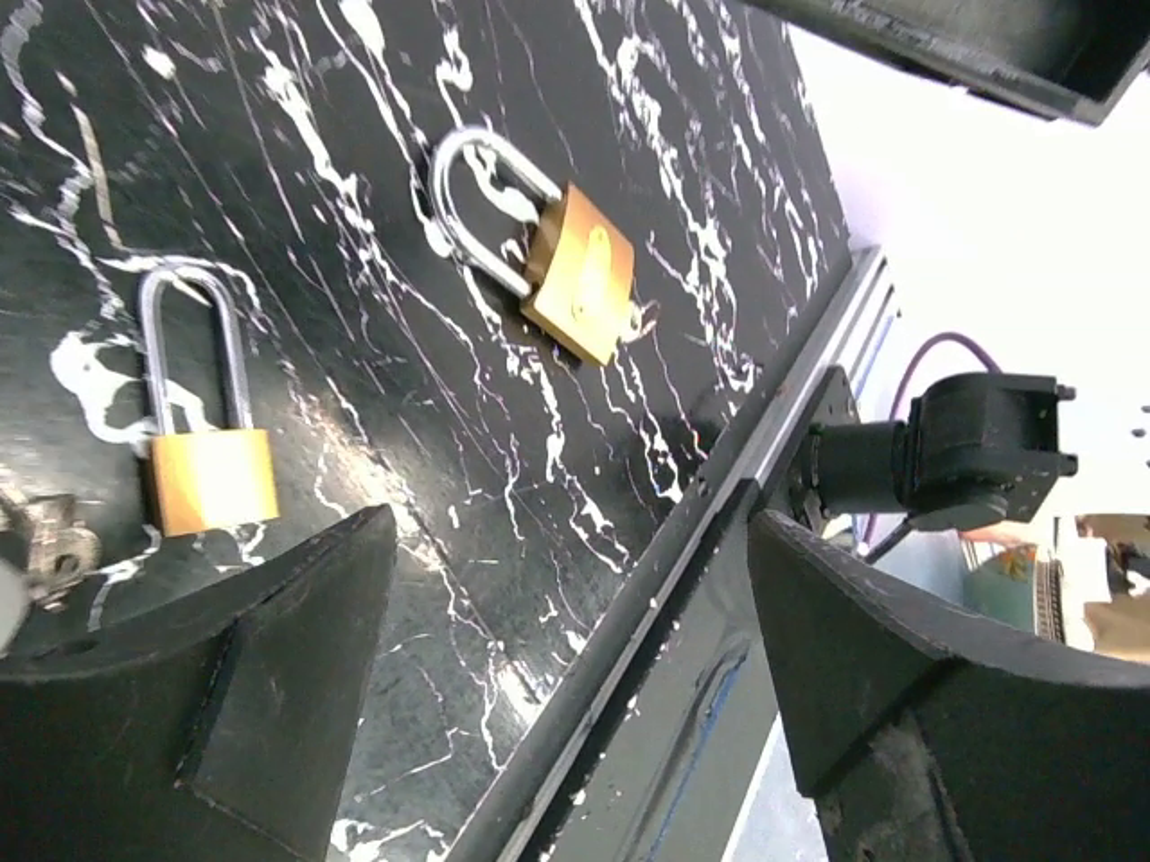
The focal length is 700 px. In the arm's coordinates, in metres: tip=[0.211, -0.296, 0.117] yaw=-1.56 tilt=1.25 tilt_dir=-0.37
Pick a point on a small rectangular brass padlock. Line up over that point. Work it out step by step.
Small rectangular brass padlock: at (212, 476)
Where the gripper would land: (315, 543)
Offset right in the picture ≈ -0.038 m
Offset up in the picture ≈ 0.015 m
Picture right, in the arm's axes = (cos(yaw), sin(yaw)) = (cos(-1.56), sin(-1.56)) = (0.011, -1.000)
Picture up, in the arm's axes = (-sin(yaw), cos(yaw)) = (1.000, 0.011)
Move = offset right × picture right + offset up × picture up = -0.038 × (0.011, -1.000) + 0.015 × (1.000, 0.011) = (0.015, 0.038) m
Goal = tip + move = (0.211, -0.296) + (0.015, 0.038) = (0.226, -0.258) m
Length of the move = √(0.015² + 0.038²) = 0.041 m
Lined up before the move (within 0.02 m)? 0.041 ≥ 0.02, so no
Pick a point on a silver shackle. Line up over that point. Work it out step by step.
Silver shackle: at (473, 252)
Where the gripper would land: (315, 543)
Offset right in the picture ≈ 0.049 m
Offset up in the picture ≈ 0.114 m
Picture right, in the arm's axes = (cos(yaw), sin(yaw)) = (cos(-1.56), sin(-1.56)) = (0.011, -1.000)
Picture up, in the arm's axes = (-sin(yaw), cos(yaw)) = (1.000, 0.011)
Move = offset right × picture right + offset up × picture up = 0.049 × (0.011, -1.000) + 0.114 × (1.000, 0.011) = (0.115, -0.048) m
Goal = tip + move = (0.211, -0.296) + (0.115, -0.048) = (0.326, -0.344) m
Length of the move = √(0.115² + (-0.048)²) = 0.125 m
Lined up before the move (within 0.02 m)? 0.125 ≥ 0.02, so no
